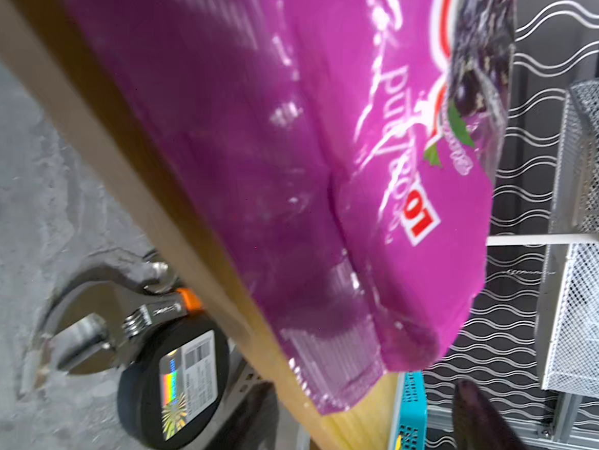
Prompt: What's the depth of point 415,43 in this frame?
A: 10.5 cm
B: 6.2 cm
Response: B

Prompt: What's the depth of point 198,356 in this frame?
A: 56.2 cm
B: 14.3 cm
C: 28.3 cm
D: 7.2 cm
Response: C

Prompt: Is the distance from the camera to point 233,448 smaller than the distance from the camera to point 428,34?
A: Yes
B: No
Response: B

